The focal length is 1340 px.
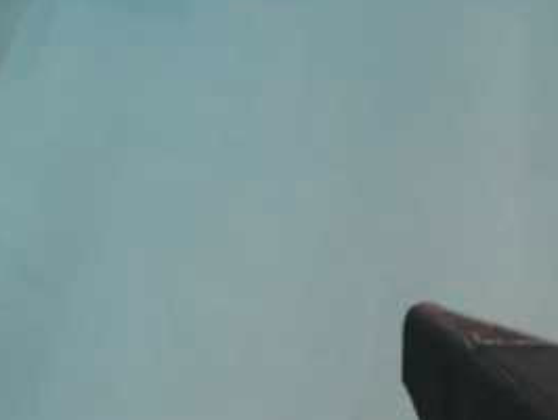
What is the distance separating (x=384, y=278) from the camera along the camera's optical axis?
26.0 cm

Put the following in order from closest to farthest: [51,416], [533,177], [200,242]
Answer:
1. [51,416]
2. [200,242]
3. [533,177]

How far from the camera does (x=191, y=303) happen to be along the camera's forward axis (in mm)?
240

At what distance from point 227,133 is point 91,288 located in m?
0.044

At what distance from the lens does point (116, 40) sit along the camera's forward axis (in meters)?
0.253

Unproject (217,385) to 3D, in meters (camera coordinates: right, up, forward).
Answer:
(-0.011, -0.031, 0.236)

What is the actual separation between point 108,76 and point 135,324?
4.8 cm

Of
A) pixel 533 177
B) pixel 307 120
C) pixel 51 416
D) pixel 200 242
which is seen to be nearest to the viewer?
pixel 51 416

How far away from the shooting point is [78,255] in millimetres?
233

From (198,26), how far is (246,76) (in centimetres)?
1.4

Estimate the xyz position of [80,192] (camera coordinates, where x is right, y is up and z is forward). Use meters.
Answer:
(-0.036, 0.003, 0.238)

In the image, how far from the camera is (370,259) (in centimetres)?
26.0

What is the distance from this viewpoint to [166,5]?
10.28 inches

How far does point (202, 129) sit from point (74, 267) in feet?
0.131

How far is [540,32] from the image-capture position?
0.990 feet

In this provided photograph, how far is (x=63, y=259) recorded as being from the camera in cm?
23.2

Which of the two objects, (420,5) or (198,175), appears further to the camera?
(420,5)

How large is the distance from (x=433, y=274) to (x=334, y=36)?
0.173 ft

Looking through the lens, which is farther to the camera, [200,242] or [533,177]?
[533,177]

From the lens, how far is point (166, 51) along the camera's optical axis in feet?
0.844

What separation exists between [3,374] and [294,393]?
54mm

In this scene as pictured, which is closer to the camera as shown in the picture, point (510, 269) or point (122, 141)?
point (122, 141)

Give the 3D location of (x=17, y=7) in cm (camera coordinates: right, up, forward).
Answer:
(-4.8, 3.8, 24.6)
